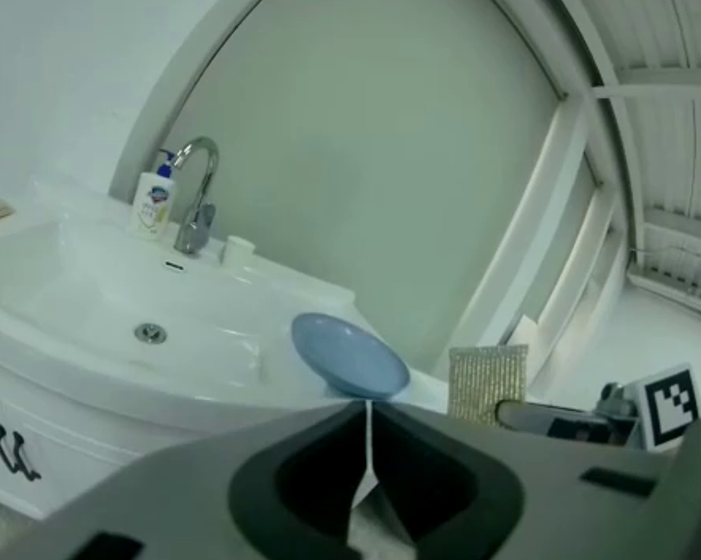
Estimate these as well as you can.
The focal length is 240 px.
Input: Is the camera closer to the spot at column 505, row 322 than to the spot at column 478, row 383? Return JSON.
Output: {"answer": false}
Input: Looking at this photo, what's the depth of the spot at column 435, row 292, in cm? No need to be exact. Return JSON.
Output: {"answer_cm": 113}
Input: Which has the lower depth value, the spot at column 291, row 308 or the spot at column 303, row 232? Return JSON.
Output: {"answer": "spot at column 291, row 308"}
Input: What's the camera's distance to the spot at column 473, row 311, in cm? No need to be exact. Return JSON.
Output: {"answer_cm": 123}
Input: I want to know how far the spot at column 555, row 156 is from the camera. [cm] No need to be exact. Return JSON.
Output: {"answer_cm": 103}
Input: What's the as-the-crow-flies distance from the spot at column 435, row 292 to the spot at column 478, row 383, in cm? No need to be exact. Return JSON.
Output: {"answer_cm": 96}
